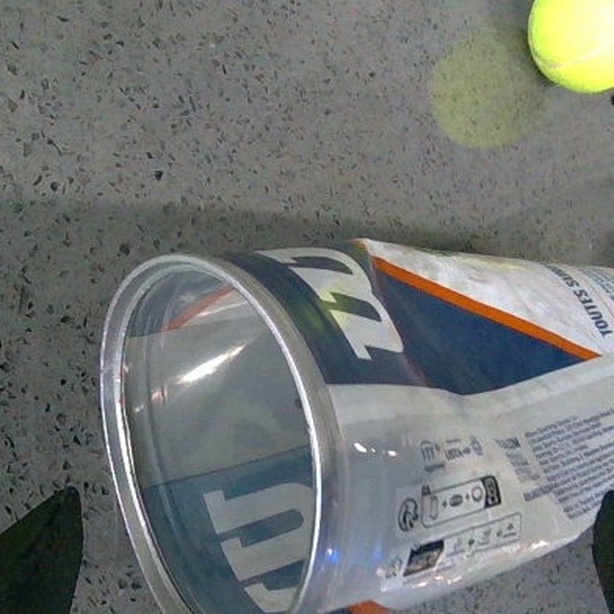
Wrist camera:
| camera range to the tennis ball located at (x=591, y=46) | 11.6 inches |
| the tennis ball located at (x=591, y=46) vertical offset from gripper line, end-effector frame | up: 2.4 inches |
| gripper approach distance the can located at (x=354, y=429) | 0.4 inches |
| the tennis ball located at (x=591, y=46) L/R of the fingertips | right |
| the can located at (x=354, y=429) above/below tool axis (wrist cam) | up: 0.4 inches |
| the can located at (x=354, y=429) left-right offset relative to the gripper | right: 0.2 inches |
